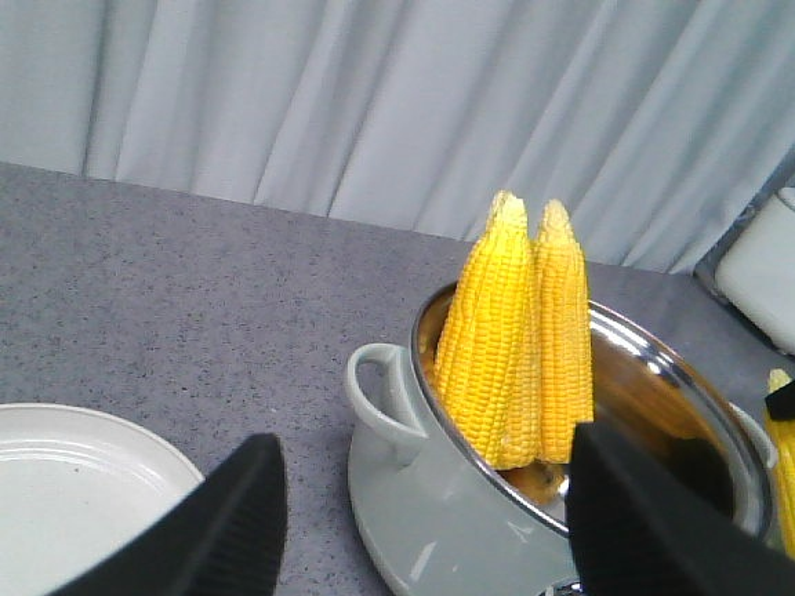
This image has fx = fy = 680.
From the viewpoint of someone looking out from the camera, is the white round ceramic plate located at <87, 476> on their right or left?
left

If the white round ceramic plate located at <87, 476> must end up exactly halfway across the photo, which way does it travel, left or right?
right

